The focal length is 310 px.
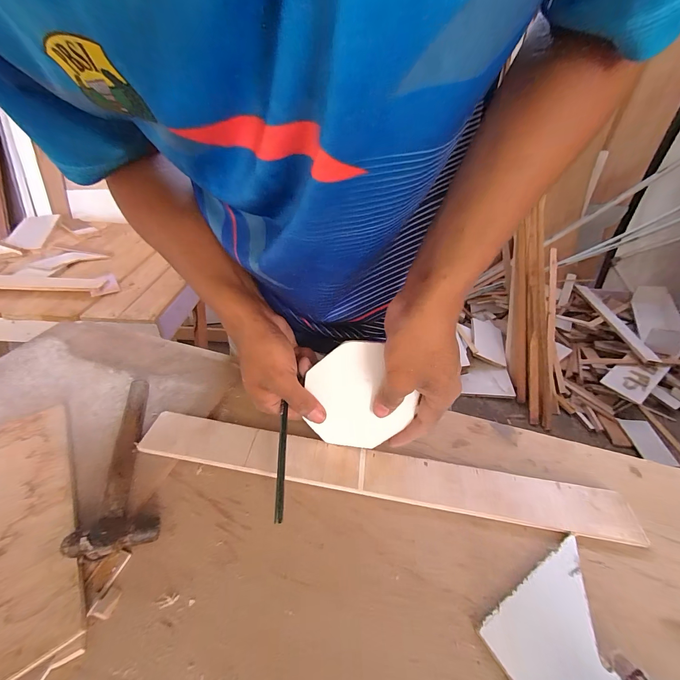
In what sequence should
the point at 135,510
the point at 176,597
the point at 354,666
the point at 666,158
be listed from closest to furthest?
the point at 354,666 < the point at 176,597 < the point at 135,510 < the point at 666,158

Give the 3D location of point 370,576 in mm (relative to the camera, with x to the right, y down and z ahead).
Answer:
(25, 195, 258)

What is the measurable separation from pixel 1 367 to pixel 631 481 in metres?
0.764

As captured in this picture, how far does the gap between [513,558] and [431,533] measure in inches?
2.79

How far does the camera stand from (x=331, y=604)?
244 millimetres

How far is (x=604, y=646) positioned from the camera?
0.754 ft

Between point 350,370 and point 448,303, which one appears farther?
point 350,370

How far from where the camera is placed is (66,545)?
23.4 centimetres

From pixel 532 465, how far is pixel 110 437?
456mm

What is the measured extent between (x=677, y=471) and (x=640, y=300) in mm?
2130

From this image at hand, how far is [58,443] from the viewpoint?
31.9cm

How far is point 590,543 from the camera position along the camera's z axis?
28.9 centimetres

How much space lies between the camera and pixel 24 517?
261 mm

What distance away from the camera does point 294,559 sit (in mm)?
265

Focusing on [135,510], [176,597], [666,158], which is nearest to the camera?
[176,597]

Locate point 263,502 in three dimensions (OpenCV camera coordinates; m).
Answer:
(-0.073, 0.155, 0.299)

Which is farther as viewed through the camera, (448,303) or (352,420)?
(352,420)

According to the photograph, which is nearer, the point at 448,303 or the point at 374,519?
the point at 448,303

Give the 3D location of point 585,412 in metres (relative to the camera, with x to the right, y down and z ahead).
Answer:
(1.116, 0.331, 1.422)

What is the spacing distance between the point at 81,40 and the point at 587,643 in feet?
1.569

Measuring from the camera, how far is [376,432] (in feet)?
1.066

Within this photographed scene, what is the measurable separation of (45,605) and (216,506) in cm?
12.2

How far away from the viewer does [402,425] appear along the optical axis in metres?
0.316
